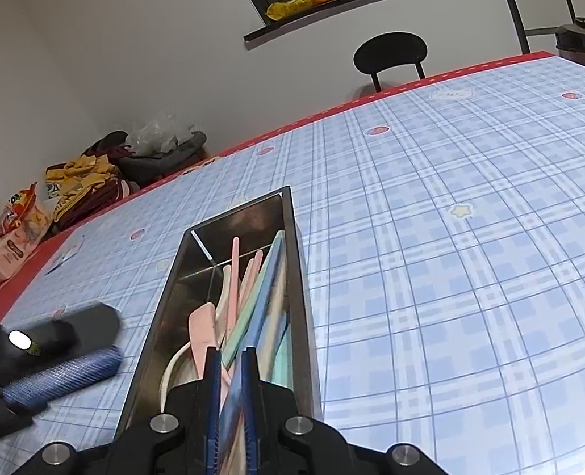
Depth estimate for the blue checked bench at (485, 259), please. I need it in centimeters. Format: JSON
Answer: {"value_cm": 18.6}
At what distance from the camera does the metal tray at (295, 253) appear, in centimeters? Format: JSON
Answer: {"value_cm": 19.7}
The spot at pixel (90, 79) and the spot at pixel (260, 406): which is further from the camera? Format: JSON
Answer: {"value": "spot at pixel (90, 79)"}
